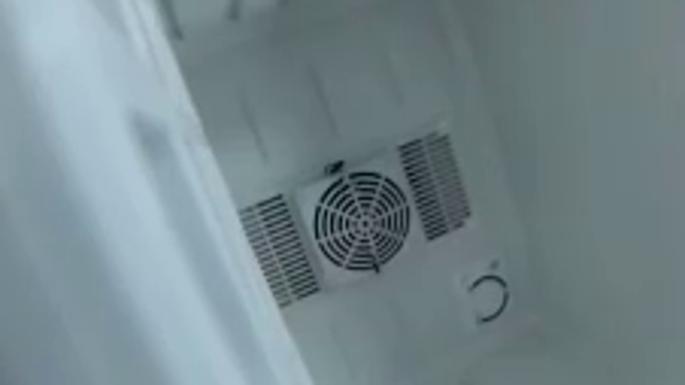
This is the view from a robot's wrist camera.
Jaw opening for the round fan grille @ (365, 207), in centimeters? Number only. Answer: 7.7
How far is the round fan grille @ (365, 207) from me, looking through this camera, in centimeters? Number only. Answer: 35.4
